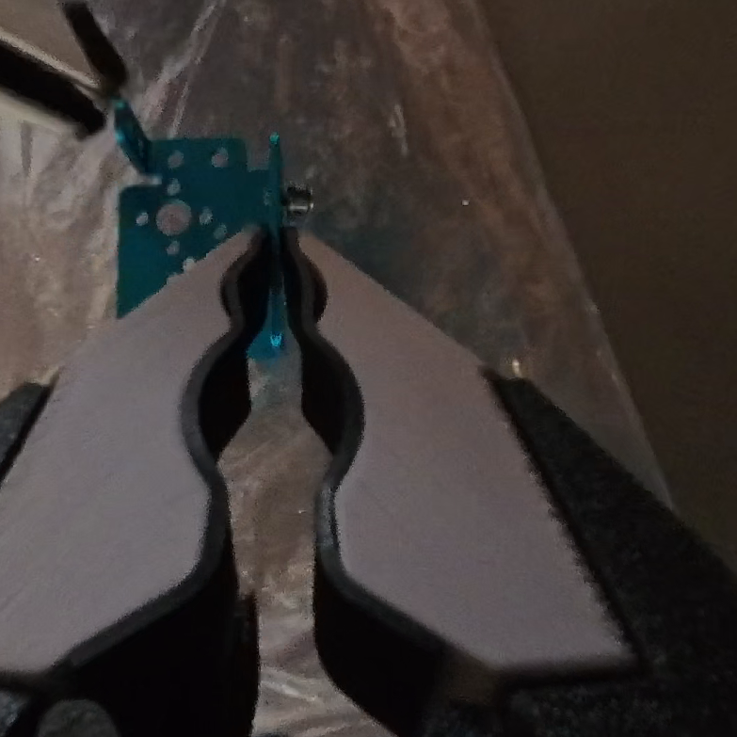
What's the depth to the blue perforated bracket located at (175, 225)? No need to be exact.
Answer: roughly 154 millimetres
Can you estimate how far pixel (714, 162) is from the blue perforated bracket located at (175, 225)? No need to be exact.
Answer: roughly 103 millimetres
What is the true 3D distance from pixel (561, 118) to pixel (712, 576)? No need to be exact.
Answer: roughly 102 millimetres
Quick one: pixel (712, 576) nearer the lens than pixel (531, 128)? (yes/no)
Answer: yes
